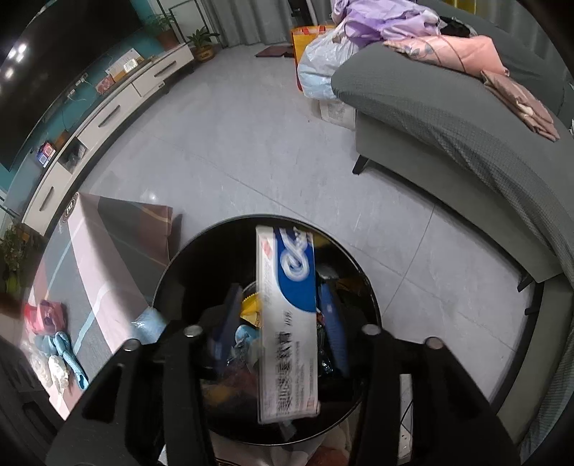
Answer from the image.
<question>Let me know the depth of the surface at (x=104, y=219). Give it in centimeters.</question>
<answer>I'd estimate 41.6 cm.</answer>
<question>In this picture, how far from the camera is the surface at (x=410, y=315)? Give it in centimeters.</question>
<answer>51.0 cm.</answer>
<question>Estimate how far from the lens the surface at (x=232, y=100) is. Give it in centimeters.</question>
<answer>Around 109.7 cm.</answer>
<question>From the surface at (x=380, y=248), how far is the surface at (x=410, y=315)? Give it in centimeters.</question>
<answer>Roughly 21.6 cm.</answer>
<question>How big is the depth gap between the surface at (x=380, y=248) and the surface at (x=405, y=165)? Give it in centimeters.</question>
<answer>The surface at (x=380, y=248) sits 8.3 cm further back.</answer>
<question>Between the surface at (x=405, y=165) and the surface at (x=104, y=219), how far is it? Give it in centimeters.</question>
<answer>That's roughly 80.0 cm.</answer>
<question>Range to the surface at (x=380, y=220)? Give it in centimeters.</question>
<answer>Close to 63.7 cm.</answer>
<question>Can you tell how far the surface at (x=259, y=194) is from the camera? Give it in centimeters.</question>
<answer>Close to 75.8 cm.</answer>
